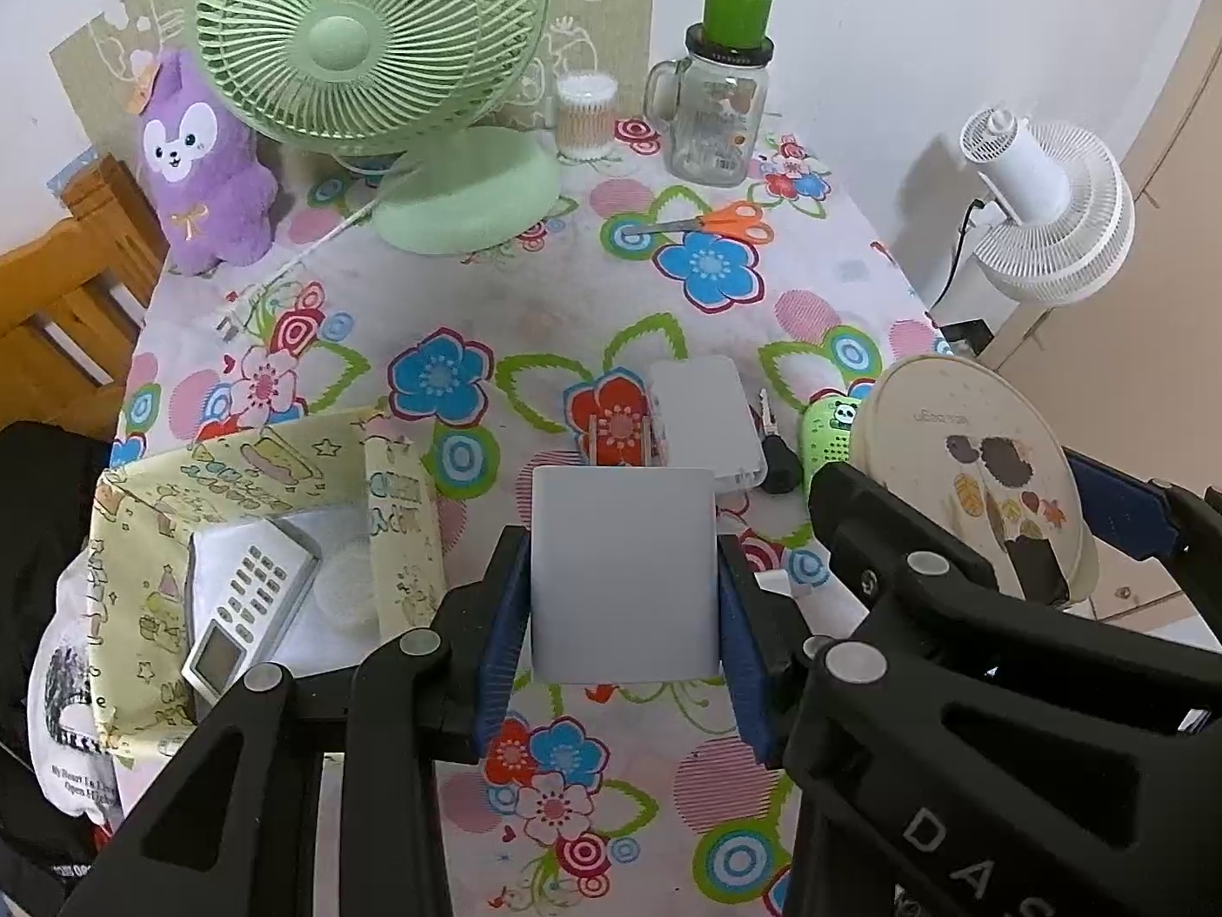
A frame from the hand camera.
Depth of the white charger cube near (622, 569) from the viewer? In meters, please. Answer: 0.10 m
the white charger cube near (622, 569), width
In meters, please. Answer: 0.04 m
